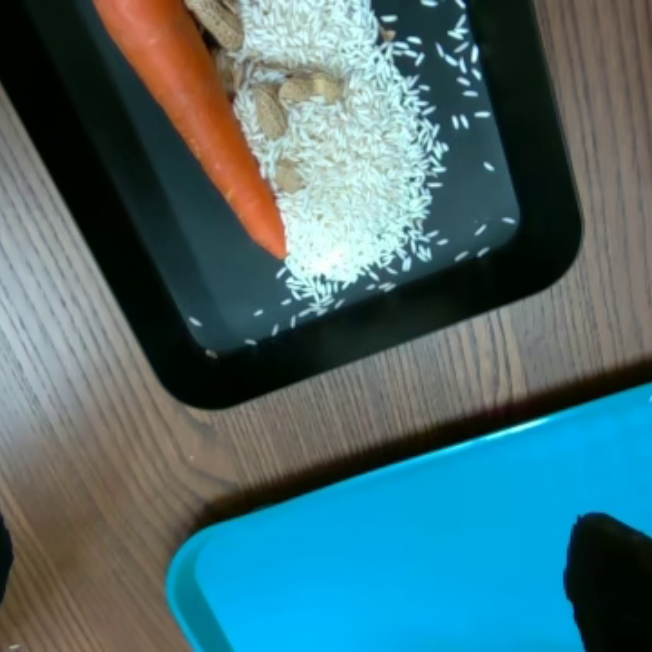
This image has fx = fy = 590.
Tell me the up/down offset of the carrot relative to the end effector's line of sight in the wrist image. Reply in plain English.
Jog 0.076 metres up.
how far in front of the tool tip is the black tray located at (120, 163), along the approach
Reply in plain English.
I'd say 0.194 metres.
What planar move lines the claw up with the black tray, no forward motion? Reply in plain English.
That's 0.075 metres left and 0.023 metres up.
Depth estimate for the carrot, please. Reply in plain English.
The carrot sits about 0.216 metres away.
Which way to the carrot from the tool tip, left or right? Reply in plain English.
Left, judging by the image.
